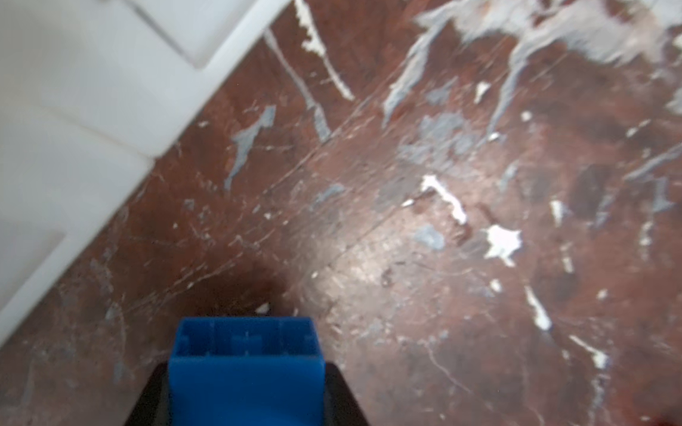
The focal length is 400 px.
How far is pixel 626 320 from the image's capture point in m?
0.139

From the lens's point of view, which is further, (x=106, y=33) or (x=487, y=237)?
(x=487, y=237)

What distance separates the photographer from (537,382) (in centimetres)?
13.7

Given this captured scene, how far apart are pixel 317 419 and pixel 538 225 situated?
7.6 cm

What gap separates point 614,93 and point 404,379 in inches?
3.51

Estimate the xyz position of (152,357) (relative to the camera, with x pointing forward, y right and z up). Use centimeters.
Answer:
(10.2, -4.9, -3.5)

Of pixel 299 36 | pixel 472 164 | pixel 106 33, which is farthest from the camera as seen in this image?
pixel 472 164

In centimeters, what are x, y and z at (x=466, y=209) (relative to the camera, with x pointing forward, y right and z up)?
(11.6, 3.1, 0.2)

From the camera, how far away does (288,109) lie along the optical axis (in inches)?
3.77

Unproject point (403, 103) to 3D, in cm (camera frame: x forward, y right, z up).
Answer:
(10.4, 1.5, 2.6)

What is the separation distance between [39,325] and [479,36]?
5.07 inches

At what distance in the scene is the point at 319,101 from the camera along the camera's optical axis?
3.83 inches

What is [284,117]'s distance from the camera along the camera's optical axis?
3.78 inches

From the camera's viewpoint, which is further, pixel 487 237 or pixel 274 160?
pixel 487 237

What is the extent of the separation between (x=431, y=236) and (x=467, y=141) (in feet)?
0.081

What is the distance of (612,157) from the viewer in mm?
124

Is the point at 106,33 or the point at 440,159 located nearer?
the point at 106,33

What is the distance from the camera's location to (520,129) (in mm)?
114

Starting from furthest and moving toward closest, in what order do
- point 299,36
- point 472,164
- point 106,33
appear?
point 472,164, point 299,36, point 106,33

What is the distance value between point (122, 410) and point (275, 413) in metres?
0.049

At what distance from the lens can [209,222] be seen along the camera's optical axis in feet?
0.320

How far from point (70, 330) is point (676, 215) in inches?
6.47

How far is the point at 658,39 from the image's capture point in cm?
11.8
